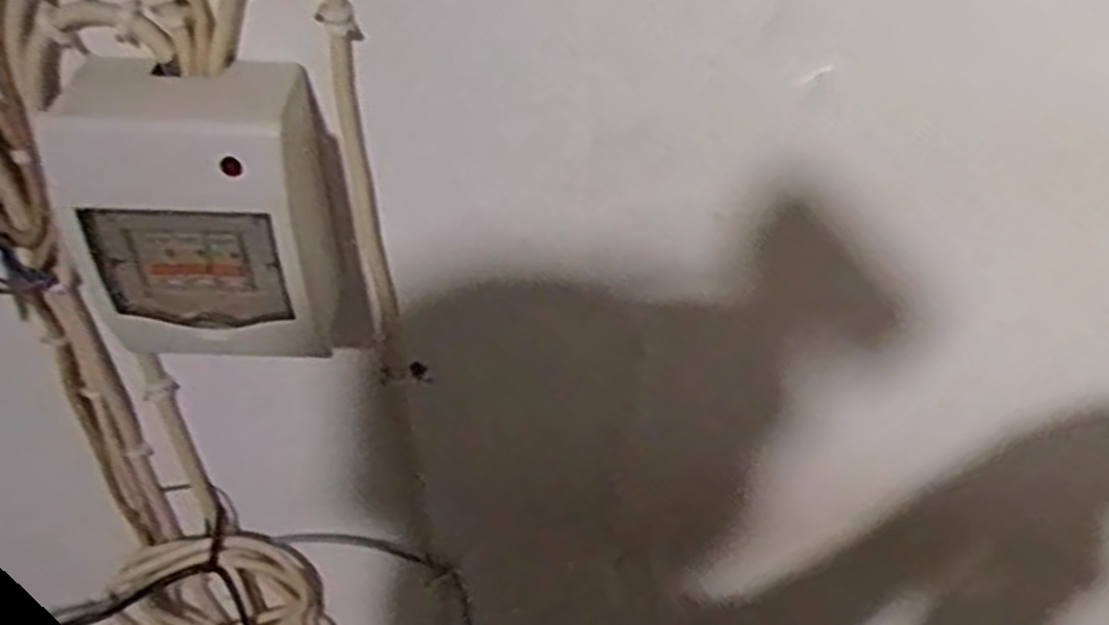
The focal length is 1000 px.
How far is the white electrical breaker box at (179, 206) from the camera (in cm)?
57.6
